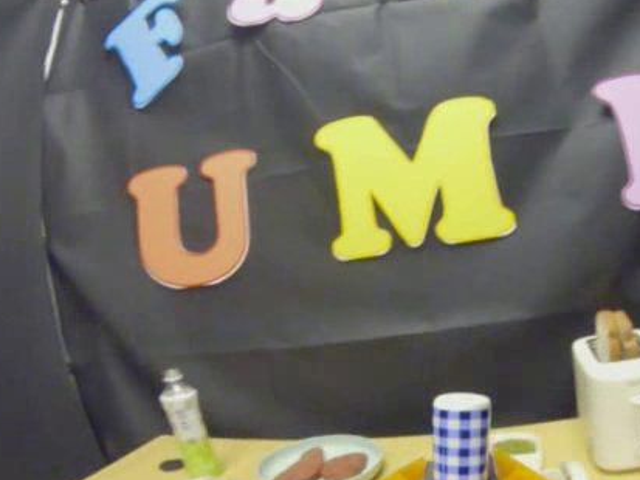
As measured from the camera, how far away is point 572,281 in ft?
2.659

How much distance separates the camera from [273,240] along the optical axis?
98.5cm

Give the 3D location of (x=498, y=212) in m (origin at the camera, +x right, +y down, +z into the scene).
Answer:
(0.320, -0.059, 0.864)

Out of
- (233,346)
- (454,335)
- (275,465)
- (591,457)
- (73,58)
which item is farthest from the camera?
(73,58)

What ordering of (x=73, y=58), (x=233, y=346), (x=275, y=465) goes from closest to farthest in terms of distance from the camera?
(x=275, y=465)
(x=233, y=346)
(x=73, y=58)

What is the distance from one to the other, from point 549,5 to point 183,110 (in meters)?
0.821

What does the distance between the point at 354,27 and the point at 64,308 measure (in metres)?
0.982

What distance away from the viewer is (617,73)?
2.636 ft

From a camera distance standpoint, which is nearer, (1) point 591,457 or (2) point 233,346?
(1) point 591,457

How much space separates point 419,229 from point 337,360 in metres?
0.326

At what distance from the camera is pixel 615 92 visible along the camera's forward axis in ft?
2.618

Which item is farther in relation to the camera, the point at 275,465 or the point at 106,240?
the point at 106,240

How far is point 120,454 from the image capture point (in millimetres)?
1061

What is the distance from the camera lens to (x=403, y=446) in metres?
0.742

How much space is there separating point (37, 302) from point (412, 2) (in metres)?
1.128

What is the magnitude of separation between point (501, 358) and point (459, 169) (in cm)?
41.1

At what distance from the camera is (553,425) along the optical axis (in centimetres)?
71.0

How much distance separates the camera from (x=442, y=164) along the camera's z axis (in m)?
0.900

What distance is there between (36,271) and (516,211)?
3.571 ft

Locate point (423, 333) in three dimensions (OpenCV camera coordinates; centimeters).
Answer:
(18.8, 19.9, 89.5)

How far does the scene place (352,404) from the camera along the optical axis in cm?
92.9

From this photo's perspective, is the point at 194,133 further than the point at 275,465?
Yes

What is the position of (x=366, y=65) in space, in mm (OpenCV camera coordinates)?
(75, -400, 948)
